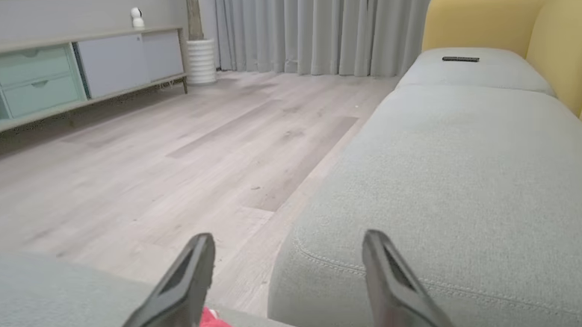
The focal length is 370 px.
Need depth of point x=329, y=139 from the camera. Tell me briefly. I'd estimate 1.94 metres.
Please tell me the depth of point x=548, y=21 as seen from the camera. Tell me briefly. That's 1.82 metres.
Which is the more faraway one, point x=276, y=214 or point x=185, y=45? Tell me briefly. That's point x=185, y=45.
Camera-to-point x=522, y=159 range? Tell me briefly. Looks like 0.68 metres.
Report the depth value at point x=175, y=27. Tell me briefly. 2.84 metres or so.
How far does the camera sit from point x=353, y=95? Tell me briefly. Roughly 2.81 metres.
